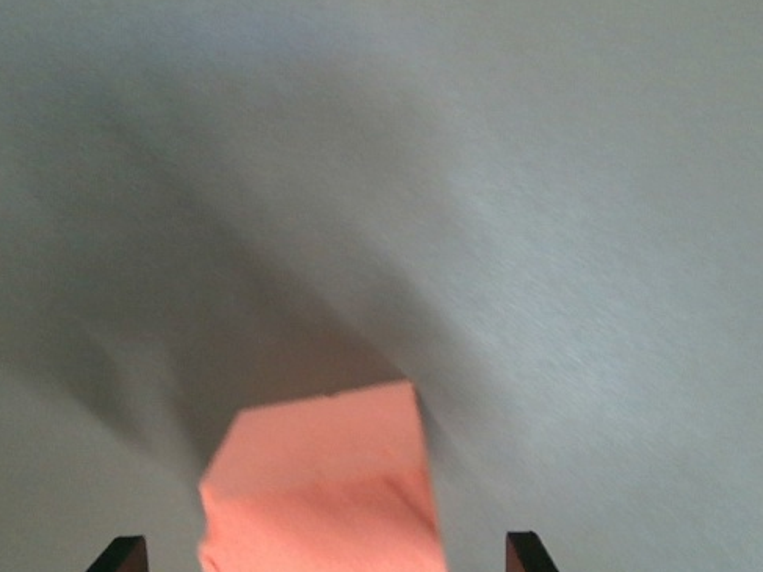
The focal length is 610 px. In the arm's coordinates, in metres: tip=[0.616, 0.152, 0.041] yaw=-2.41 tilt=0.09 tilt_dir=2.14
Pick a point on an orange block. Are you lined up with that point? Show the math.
Orange block: pixel (321, 557)
Spot straight below the gripper: (328, 541)
Error right in the image ≈ -0.001 m
Error up in the image ≈ 0.006 m (as if seen from straight overhead; perspective puts the point's pixel below the landing spot)
Image right, in the arm's axes = (cos(yaw), sin(yaw)) = (cos(-2.41), sin(-2.41)) = (-0.744, -0.668)
Image up, in the arm's axes = (-sin(yaw), cos(yaw)) = (0.668, -0.744)
Move = error right × image right + error up × image up = -0.001 × (-0.744, -0.668) + 0.006 × (0.668, -0.744) = (0.005, -0.004) m
Target = tip + move = (0.616, 0.152) + (0.005, -0.004) = (0.621, 0.148) m
Distance to move = √(0.005² + (-0.004)²) = 0.006 m
Lined up (within 0.02 m)? 0.006 < 0.02, so yes
